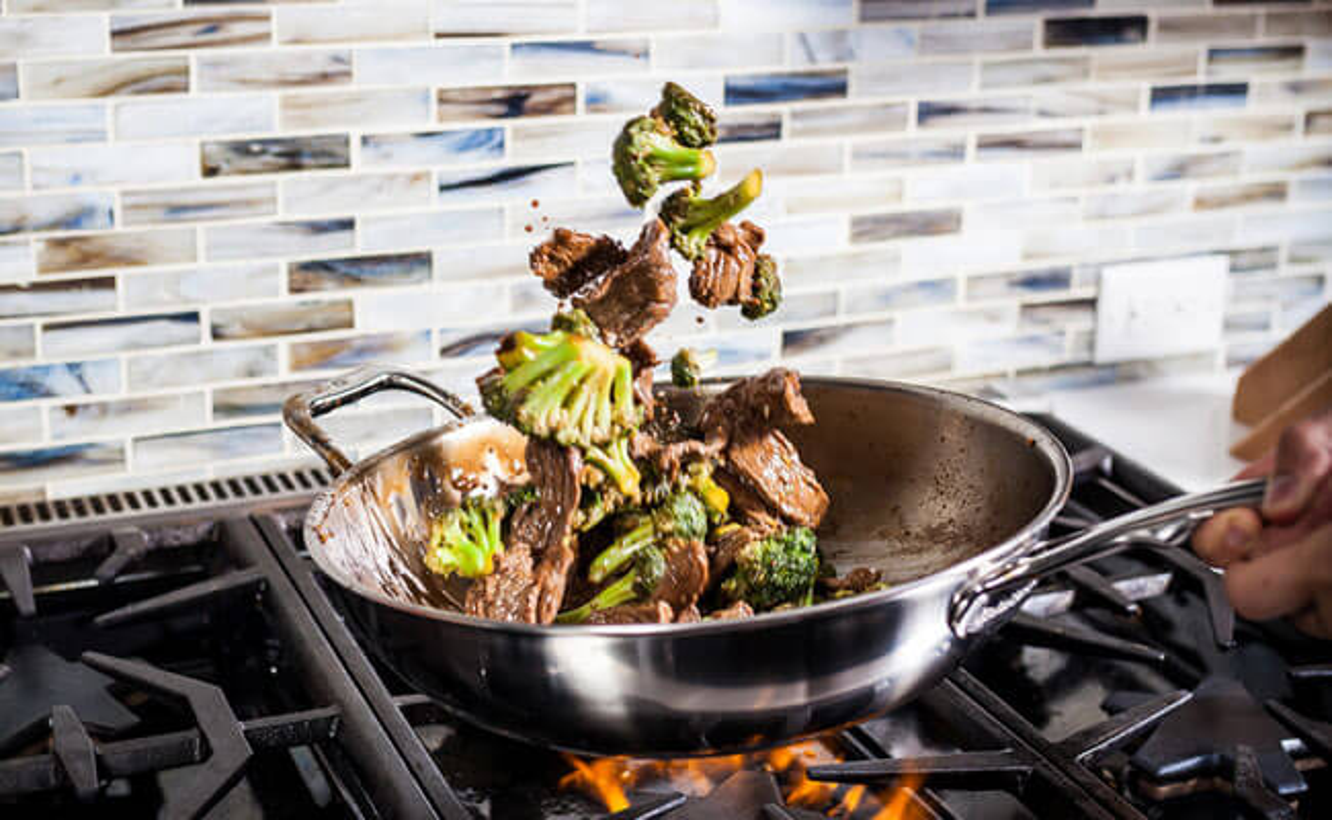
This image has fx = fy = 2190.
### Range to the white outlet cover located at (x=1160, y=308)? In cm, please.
Around 156.7 cm

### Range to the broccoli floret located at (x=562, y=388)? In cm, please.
Around 95.7 cm

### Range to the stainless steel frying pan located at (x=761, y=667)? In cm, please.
Around 88.4 cm

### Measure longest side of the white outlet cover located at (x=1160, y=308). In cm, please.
Around 9.7 cm

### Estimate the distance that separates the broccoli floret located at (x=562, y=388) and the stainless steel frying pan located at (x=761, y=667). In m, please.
Around 0.158 m

